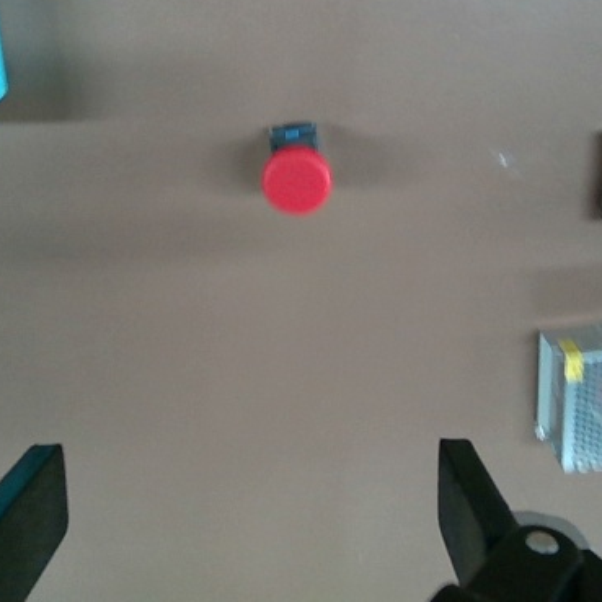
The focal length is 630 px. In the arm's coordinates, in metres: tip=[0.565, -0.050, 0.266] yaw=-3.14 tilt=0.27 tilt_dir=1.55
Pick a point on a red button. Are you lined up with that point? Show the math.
Red button: at (296, 178)
Where the gripper would land: (277, 202)
Offset right in the picture ≈ 0.010 m
Offset up in the picture ≈ 0.014 m
Picture right, in the arm's axes = (cos(yaw), sin(yaw)) = (cos(-3.14), sin(-3.14)) = (-1.000, -0.002)
Picture up, in the arm's axes = (-sin(yaw), cos(yaw)) = (0.002, -1.000)
Move = offset right * picture right + offset up * picture up = 0.010 * (-1.000, -0.002) + 0.014 * (0.002, -1.000) = (-0.010, -0.014) m
Goal = tip + move = (0.565, -0.050) + (-0.010, -0.014) = (0.555, -0.064) m
Distance to move = sqrt((-0.010)^2 + (-0.014)^2) = 0.017 m
Lined up (within 0.02 m)? 0.017 < 0.02, so yes
